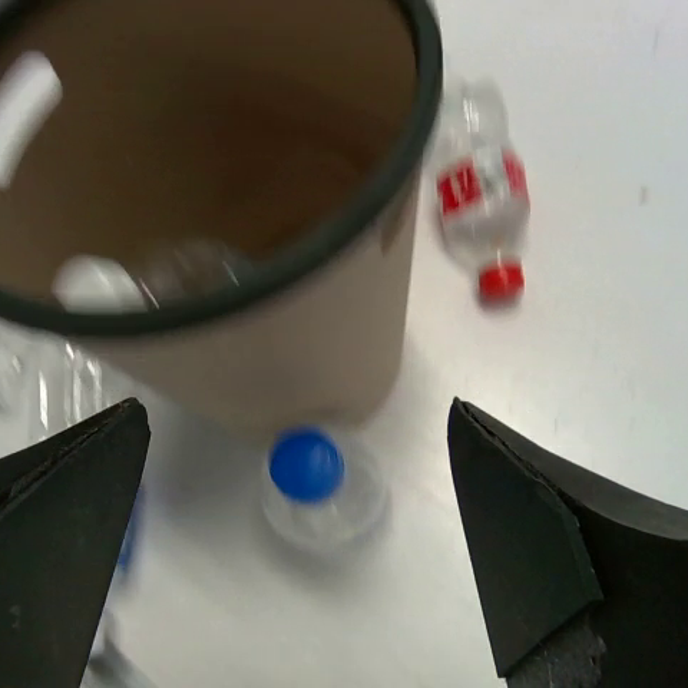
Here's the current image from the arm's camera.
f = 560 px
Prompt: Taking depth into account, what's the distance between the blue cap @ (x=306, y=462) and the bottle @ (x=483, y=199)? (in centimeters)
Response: Around 24.7 cm, point to point.

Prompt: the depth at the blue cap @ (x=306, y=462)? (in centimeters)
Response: It's about 22.7 cm away.

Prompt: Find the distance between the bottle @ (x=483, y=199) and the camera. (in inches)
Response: About 15.2 in from the camera.

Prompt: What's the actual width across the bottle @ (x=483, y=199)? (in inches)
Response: It measures about 2.4 in.

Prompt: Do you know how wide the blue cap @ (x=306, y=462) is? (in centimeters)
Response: roughly 3.0 cm

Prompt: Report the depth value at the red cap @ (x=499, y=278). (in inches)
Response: I'd estimate 15.2 in.

